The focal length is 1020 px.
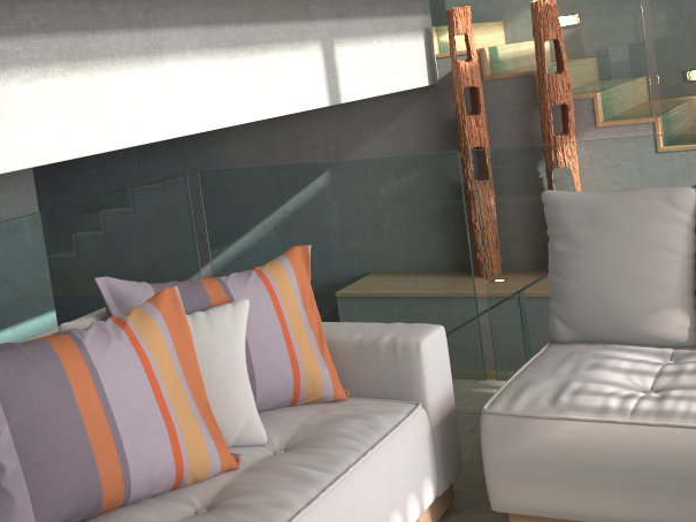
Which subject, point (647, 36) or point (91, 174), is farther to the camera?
point (91, 174)

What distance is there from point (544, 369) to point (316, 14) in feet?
8.21

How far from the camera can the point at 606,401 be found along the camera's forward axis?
9.33 ft

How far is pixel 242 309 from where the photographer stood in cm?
292

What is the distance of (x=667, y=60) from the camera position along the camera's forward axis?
582 cm

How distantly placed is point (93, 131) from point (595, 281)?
1772 mm

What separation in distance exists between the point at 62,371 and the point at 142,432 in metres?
0.24

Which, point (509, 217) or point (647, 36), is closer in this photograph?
point (509, 217)

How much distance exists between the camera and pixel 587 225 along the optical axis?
337cm

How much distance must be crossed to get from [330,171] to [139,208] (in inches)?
34.6

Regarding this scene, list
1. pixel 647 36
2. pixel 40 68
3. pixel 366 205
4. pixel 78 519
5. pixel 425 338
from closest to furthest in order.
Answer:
pixel 78 519
pixel 425 338
pixel 40 68
pixel 366 205
pixel 647 36

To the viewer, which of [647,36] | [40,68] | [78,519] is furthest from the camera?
[647,36]

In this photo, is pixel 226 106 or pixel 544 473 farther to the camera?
pixel 226 106

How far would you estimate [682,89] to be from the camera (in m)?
5.82

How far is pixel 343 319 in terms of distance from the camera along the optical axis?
4677 mm

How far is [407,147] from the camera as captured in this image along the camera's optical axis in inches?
258

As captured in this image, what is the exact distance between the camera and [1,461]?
91.8 inches

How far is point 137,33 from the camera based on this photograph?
12.3 ft

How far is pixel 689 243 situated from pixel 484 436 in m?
0.94

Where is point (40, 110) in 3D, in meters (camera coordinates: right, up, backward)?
(-1.02, 0.50, -3.29)

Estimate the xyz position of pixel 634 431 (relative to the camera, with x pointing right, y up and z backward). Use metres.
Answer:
(0.73, -0.43, -2.73)

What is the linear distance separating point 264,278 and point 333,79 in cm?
227

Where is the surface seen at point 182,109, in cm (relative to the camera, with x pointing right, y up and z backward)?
(-66, 60, -399)
